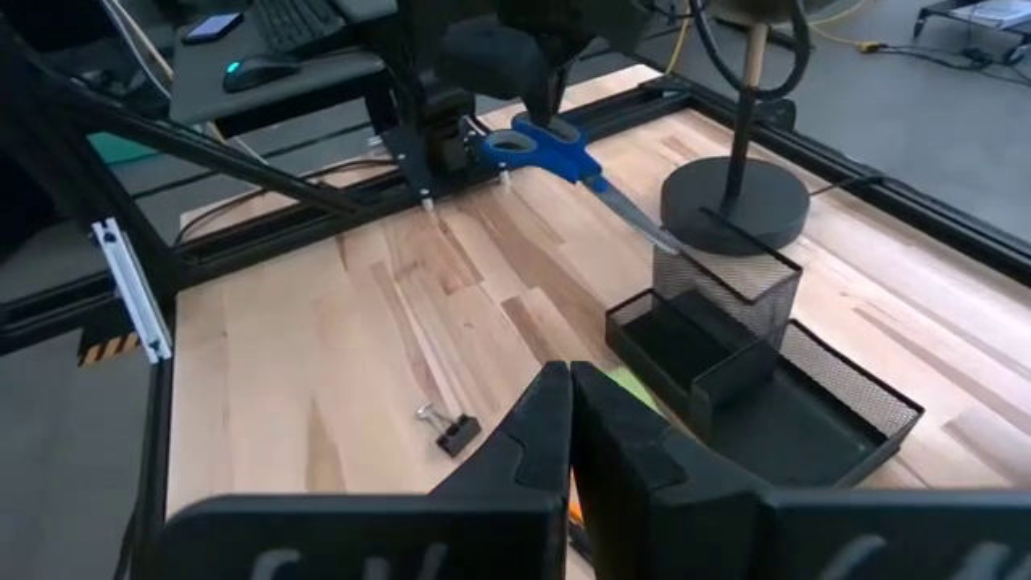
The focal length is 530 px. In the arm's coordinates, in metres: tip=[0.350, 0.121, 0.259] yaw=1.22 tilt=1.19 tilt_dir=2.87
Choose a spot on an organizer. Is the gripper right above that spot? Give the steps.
Organizer: pixel (775, 400)
Spot straight below the gripper: below the image
Error right in the image: about 0.135 m
Error up in the image: about 0.172 m
Image right, in the arm's axes = (cos(yaw), sin(yaw)) = (cos(1.22), sin(1.22)) = (0.344, 0.939)
Image up, in the arm's axes = (-sin(yaw), cos(yaw)) = (-0.939, 0.344)
Move = error right * image right + error up * image up = 0.135 * (0.344, 0.939) + 0.172 * (-0.939, 0.344) = (-0.115, 0.186) m
New position = tip + move = (0.350, 0.121) + (-0.115, 0.186) = (0.235, 0.307) m
Length of the move = sqrt((-0.115)^2 + 0.186^2) = 0.219 m
Lined up (within 0.02 m)? 0.219 >= 0.02, so no
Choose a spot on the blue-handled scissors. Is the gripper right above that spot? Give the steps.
Blue-handled scissors: pixel (527, 145)
Spot straight below the gripper: below the image
Error right in the image: about -0.028 m
Error up in the image: about 0.289 m
Image right, in the arm's axes = (cos(yaw), sin(yaw)) = (cos(1.22), sin(1.22)) = (0.344, 0.939)
Image up, in the arm's axes = (-sin(yaw), cos(yaw)) = (-0.939, 0.344)
Move = error right * image right + error up * image up = -0.028 * (0.344, 0.939) + 0.289 * (-0.939, 0.344) = (-0.281, 0.073) m
New position = tip + move = (0.350, 0.121) + (-0.281, 0.073) = (0.069, 0.194) m
Length of the move = sqrt((-0.281)^2 + 0.073^2) = 0.290 m
Lined up (within 0.02 m)? 0.290 >= 0.02, so no
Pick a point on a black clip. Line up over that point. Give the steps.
Black clip: pixel (459, 429)
Spot straight below the gripper: below the image
Error right in the image: about -0.111 m
Error up in the image: about 0.161 m
Image right, in the arm's axes = (cos(yaw), sin(yaw)) = (cos(1.22), sin(1.22)) = (0.344, 0.939)
Image up, in the arm's axes = (-sin(yaw), cos(yaw)) = (-0.939, 0.344)
Move = error right * image right + error up * image up = -0.111 * (0.344, 0.939) + 0.161 * (-0.939, 0.344) = (-0.189, -0.049) m
New position = tip + move = (0.350, 0.121) + (-0.189, -0.049) = (0.161, 0.072) m
Length of the move = sqrt((-0.189)^2 + (-0.049)^2) = 0.195 m
Lined up before moving (within 0.02 m)? 0.195 >= 0.02, so no
